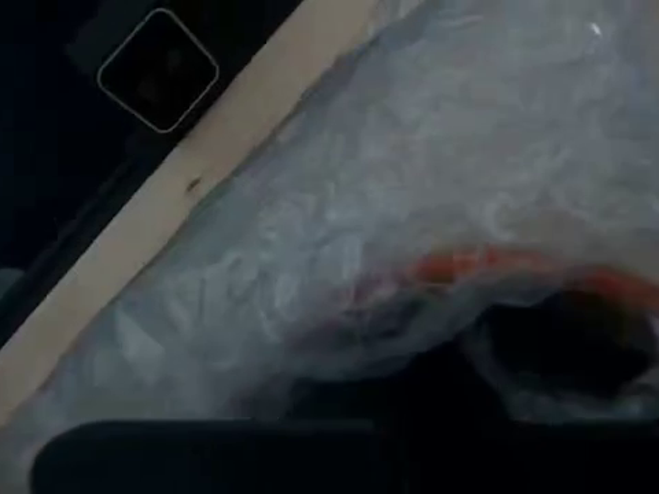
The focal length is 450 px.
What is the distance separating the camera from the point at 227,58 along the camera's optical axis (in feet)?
0.682

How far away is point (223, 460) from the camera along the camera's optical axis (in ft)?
0.110

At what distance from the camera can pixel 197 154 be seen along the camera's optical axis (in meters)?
0.208

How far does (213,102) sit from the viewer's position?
8.31 inches

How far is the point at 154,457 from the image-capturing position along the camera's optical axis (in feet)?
0.111

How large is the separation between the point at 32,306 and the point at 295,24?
0.180 meters

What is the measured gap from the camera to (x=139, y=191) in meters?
0.213

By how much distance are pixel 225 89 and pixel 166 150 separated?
39 millimetres

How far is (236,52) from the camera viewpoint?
0.209 m

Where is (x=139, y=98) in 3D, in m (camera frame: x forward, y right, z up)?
(0.204, -0.084, 0.066)

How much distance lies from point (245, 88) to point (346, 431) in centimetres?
19.9

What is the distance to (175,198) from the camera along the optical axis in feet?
0.678

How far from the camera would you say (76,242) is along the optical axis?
0.712ft

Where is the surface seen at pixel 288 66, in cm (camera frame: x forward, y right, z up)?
(20.4, -1.8, 8.2)

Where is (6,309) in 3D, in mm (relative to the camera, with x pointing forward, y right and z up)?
(220, -151, -29)
